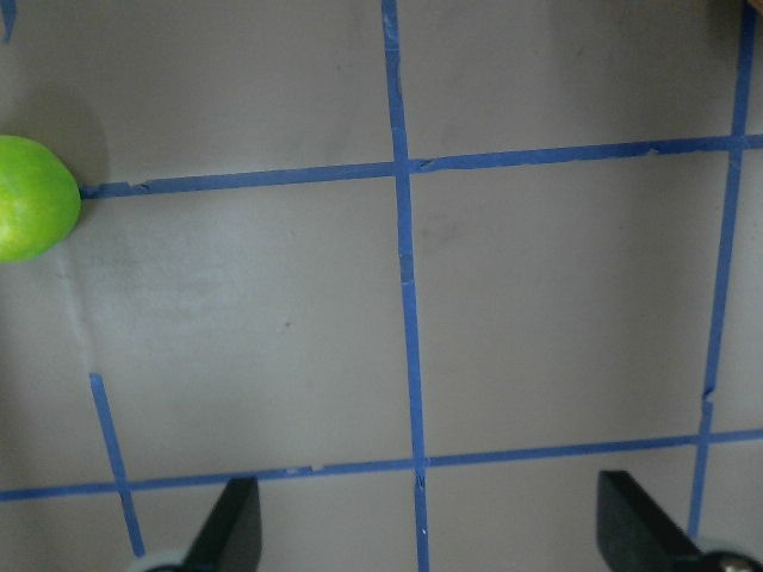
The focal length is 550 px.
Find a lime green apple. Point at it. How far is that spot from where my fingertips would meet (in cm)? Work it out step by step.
Where the fingertips would meet: pixel (424, 485), depth ≈ 16.0 cm
Lime green apple: pixel (41, 203), depth ≈ 33.7 cm
Ahead = object depth - fingertip depth = 33.7 - 16.0 = 17.7 cm
Right of the fingertips ≈ -22.1 cm
Down from the fingertips ≈ -10.8 cm
Distance = sqrt(ahead^2 + right^2 + down^2) = sqrt(17.7^2 + (-22.1)^2 + (-10.8)^2) = 30.3 cm
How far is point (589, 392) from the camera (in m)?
0.442
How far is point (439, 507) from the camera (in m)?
0.471
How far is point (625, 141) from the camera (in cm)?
38.4
